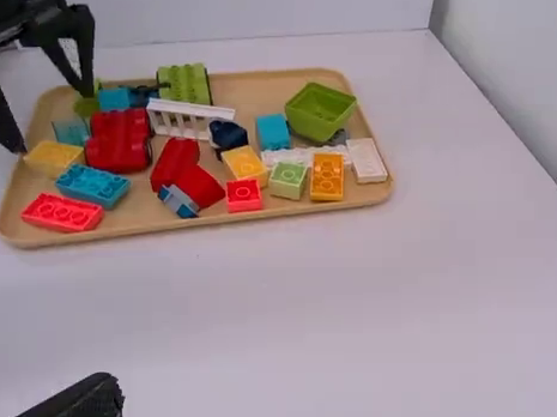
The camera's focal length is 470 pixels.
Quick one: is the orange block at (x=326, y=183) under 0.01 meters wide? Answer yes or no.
no
